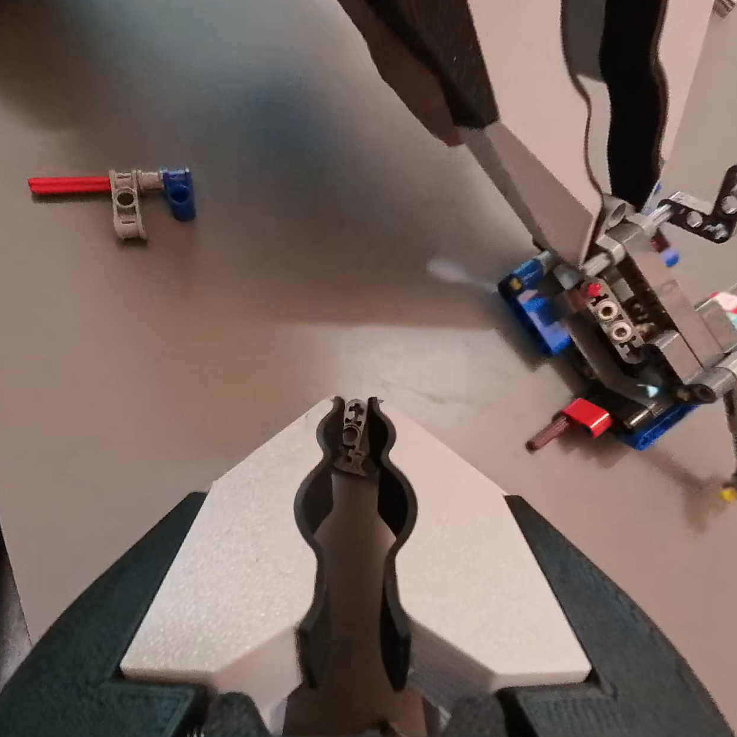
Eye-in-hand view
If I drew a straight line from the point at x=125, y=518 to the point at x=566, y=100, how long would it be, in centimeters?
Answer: Roughly 15.5 cm.
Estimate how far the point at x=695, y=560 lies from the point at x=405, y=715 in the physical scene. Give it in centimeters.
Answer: Just about 11.6 cm.
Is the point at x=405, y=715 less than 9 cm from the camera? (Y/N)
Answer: N
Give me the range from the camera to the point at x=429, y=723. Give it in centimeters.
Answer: Depth: 12.6 cm.
